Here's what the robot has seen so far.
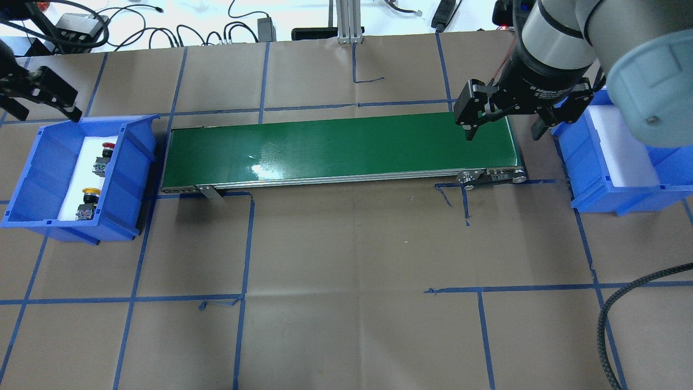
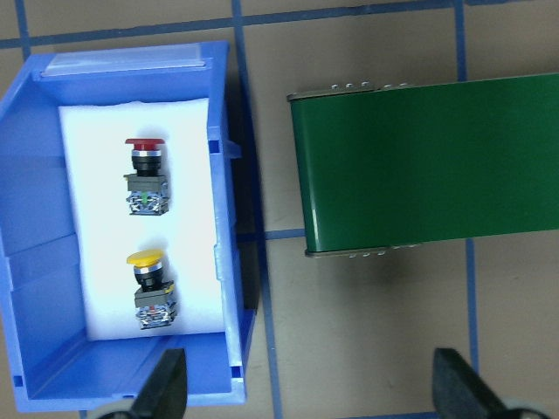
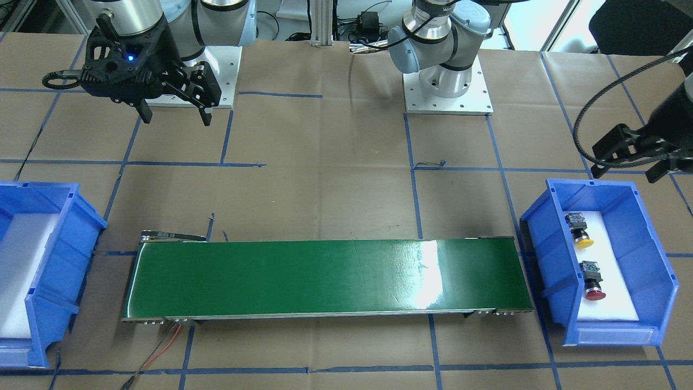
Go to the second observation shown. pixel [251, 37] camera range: 0.441 m
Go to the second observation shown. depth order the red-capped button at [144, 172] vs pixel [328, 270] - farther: pixel [328, 270]
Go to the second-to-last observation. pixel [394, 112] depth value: 0.382 m
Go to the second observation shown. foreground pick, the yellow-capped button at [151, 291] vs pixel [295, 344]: the yellow-capped button at [151, 291]
